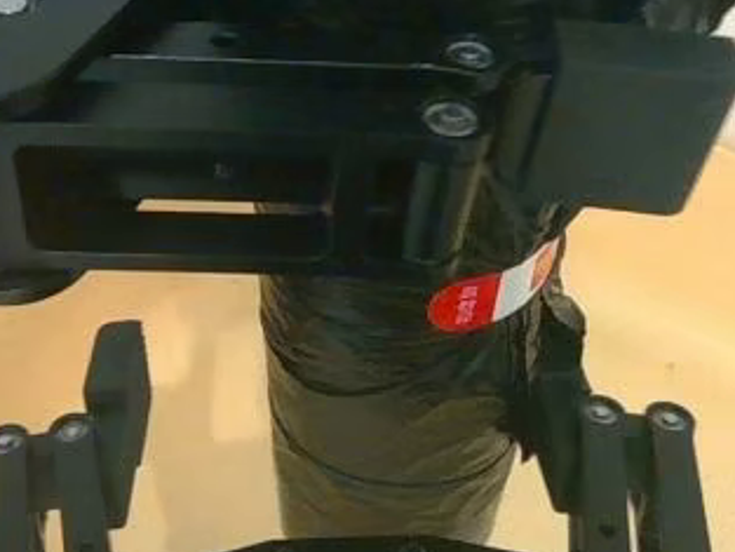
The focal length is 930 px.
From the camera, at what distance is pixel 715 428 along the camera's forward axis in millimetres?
319

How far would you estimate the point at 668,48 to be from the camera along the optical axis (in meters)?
0.094

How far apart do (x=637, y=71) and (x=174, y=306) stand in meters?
0.262

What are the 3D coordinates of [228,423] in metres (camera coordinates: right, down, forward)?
(-0.047, 0.050, 0.317)

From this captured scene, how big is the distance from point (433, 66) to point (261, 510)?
0.234 metres

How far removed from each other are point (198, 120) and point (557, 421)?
82mm

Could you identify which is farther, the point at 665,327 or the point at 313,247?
the point at 665,327

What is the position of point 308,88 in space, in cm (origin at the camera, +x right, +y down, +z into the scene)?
(-0.6, -1.8, 8.8)

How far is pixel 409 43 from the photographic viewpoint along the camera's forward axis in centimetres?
9.6

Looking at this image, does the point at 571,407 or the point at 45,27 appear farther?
the point at 571,407

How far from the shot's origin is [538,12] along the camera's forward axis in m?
0.087

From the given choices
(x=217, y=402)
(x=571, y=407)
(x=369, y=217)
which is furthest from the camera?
(x=217, y=402)

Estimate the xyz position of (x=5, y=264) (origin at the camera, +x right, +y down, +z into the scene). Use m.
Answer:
(-0.037, -0.001, 0.091)

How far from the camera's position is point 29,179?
87 millimetres

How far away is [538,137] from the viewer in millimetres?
86

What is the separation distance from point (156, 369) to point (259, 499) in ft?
0.190

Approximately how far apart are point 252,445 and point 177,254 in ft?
0.768

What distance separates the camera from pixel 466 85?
0.088 m

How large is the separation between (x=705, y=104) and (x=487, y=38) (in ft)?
0.075

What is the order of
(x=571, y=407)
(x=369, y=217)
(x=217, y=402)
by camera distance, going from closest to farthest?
1. (x=369, y=217)
2. (x=571, y=407)
3. (x=217, y=402)

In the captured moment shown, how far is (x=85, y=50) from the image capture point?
8.5 cm

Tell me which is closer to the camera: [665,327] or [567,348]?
[567,348]

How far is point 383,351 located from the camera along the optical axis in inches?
4.86
